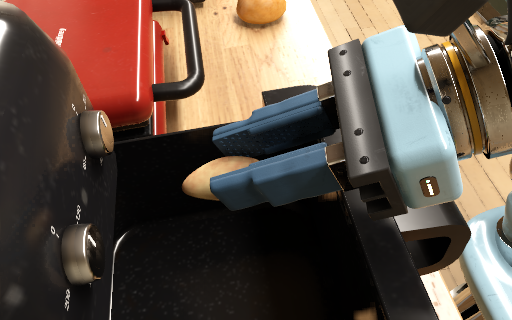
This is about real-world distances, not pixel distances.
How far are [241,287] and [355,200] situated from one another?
0.545 feet

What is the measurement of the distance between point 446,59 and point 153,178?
0.295m

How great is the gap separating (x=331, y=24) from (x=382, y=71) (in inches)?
88.65

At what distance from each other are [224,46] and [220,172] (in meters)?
0.499

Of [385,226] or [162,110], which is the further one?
[162,110]

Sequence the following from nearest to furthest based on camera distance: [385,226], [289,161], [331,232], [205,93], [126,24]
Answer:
1. [289,161]
2. [385,226]
3. [331,232]
4. [126,24]
5. [205,93]

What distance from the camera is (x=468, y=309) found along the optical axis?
3.209ft

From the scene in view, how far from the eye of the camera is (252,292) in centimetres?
42.2

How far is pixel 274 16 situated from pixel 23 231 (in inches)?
25.37

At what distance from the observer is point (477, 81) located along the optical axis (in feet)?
0.668

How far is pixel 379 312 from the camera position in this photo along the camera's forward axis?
0.273 meters

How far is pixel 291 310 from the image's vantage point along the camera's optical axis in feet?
1.337

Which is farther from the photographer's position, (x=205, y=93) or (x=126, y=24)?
(x=205, y=93)

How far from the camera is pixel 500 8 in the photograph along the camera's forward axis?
203.1 cm

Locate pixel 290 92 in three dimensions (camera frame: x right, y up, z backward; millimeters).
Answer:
(31, 61, -400)

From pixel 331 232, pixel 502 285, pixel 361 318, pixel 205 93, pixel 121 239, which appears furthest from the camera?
pixel 502 285

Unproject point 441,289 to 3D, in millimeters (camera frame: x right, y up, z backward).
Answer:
(185, -129, -443)

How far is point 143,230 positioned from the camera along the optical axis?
1.567ft

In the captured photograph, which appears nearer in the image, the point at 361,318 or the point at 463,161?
the point at 361,318

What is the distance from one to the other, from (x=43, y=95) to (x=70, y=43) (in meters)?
0.360

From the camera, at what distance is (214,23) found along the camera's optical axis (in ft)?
2.599

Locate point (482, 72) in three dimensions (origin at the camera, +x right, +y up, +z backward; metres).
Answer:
(0.104, 0.040, -0.203)

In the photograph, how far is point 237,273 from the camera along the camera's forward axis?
0.436 metres
